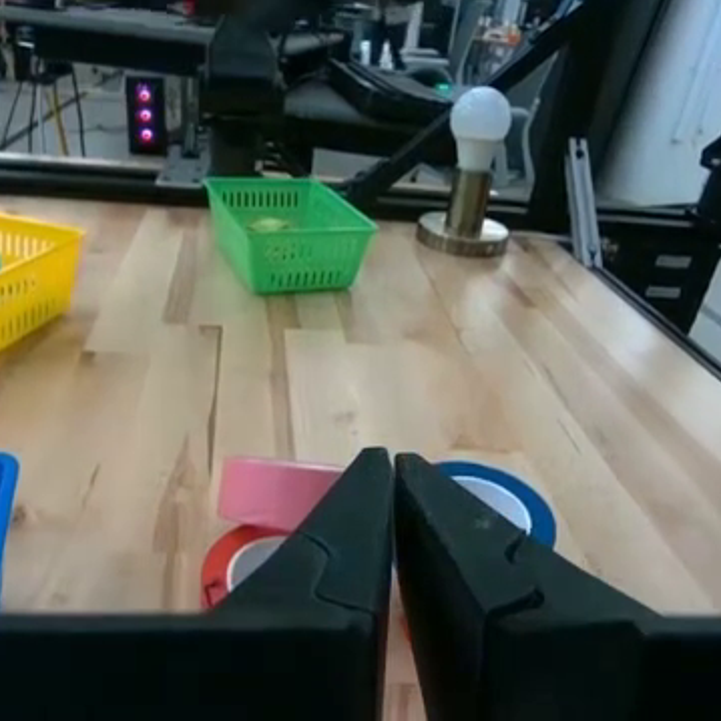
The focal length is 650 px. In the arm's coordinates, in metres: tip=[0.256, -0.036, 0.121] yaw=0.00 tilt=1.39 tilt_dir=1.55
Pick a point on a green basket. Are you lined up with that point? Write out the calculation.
Green basket: at (302, 258)
Going straight down, the gripper lands: below the image
Error right in the image ≈ -0.023 m
Error up in the image ≈ 0.415 m
Image right, in the arm's axes = (cos(yaw), sin(yaw)) = (cos(0.00), sin(0.00)) = (1.000, 0.000)
Image up, in the arm's axes = (-sin(yaw), cos(yaw)) = (0.000, 1.000)
Move = error right · image right + error up · image up = -0.023 · (1.000, 0.000) + 0.415 · (0.000, 1.000) = (-0.023, 0.415) m
Goal = tip + move = (0.256, -0.036) + (-0.023, 0.415) = (0.233, 0.379) m
Distance to move = √((-0.023)² + 0.415²) = 0.416 m
Lined up (within 0.02 m)? 0.416 ≥ 0.02, so no
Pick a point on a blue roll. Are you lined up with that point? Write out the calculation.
Blue roll: at (499, 478)
Going straight down, the gripper lands: below the image
Error right in the image ≈ 0.067 m
Error up in the image ≈ 0.120 m
Image right, in the arm's axes = (cos(yaw), sin(yaw)) = (cos(0.00), sin(0.00)) = (1.000, 0.000)
Image up, in the arm's axes = (-sin(yaw), cos(yaw)) = (0.000, 1.000)
Move = error right · image right + error up · image up = 0.067 · (1.000, 0.000) + 0.120 · (0.000, 1.000) = (0.067, 0.120) m
Goal = tip + move = (0.256, -0.036) + (0.067, 0.120) = (0.323, 0.084) m
Distance to move = √(0.067² + 0.120²) = 0.137 m
Lined up (within 0.02 m)? 0.137 ≥ 0.02, so no
